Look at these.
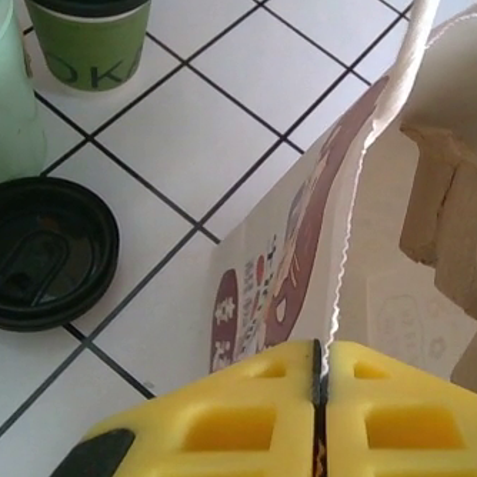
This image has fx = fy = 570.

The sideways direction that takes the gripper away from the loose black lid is right.
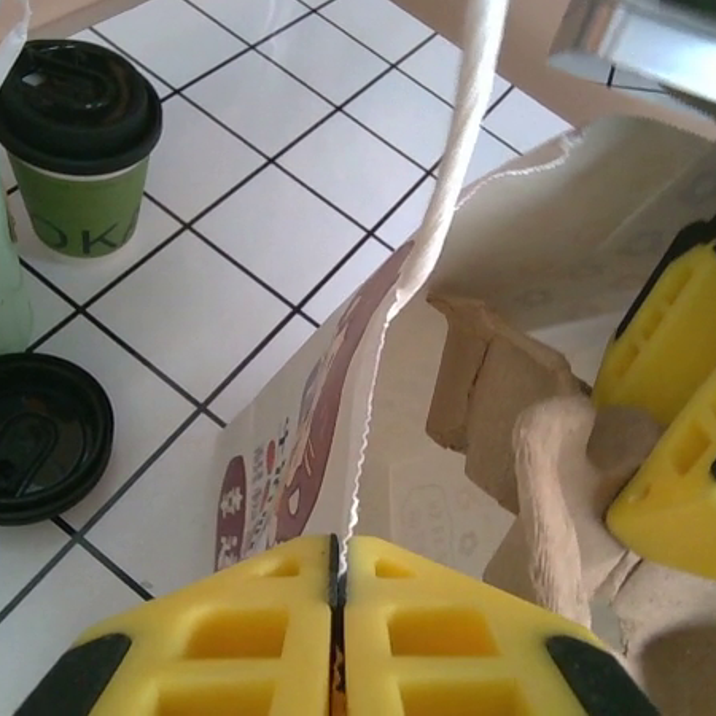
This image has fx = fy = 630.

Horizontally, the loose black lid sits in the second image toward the left.
